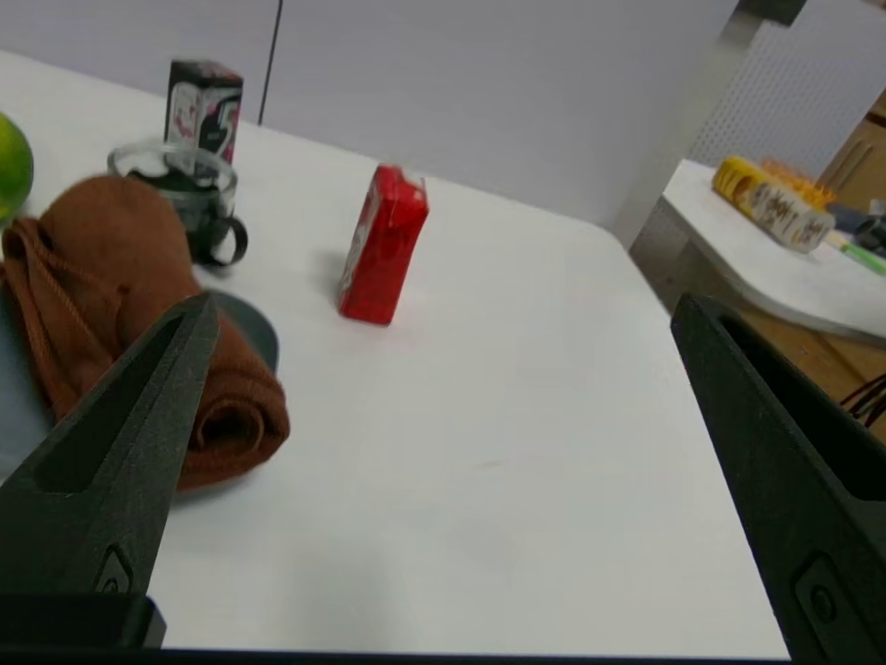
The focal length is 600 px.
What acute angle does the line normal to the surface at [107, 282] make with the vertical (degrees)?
31
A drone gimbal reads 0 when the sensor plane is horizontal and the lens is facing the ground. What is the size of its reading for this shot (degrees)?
58
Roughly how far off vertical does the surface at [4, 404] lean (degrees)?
87
